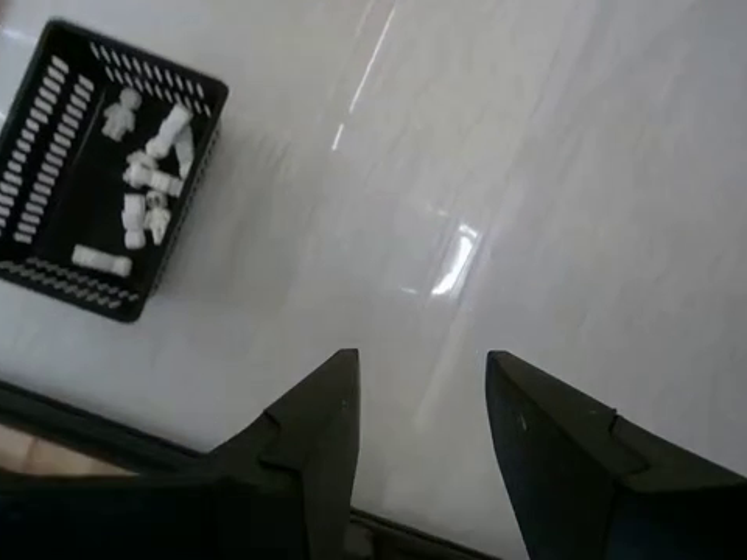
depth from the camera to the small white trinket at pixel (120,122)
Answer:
Approximately 33.6 centimeters.
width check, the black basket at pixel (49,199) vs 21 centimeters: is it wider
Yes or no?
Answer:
No.
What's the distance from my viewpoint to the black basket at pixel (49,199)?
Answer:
I'd say 33.3 centimeters.
